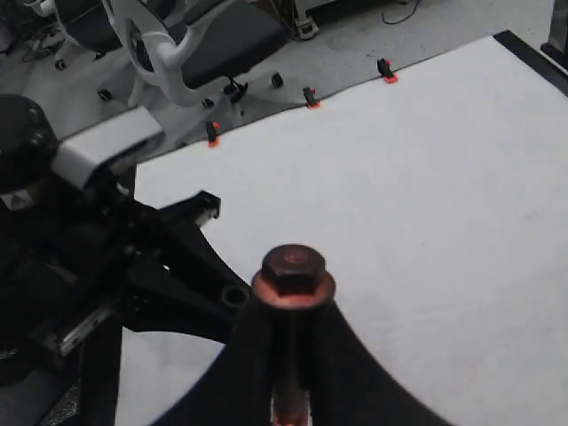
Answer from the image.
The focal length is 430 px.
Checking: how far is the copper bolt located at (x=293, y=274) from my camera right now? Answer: 9.1 cm.
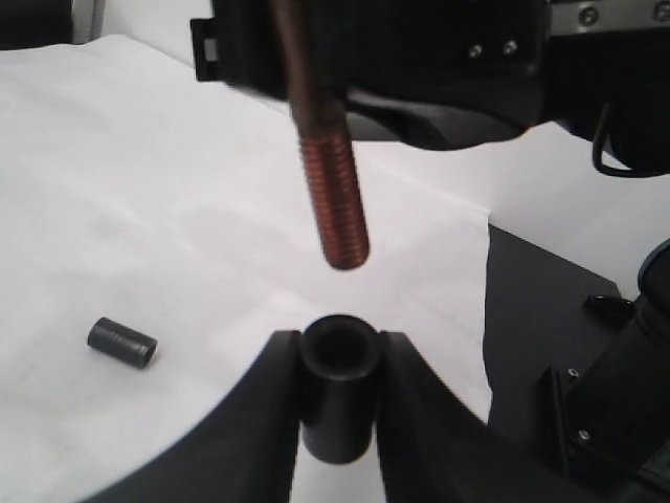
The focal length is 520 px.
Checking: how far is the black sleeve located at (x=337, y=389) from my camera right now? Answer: 10.1 cm.
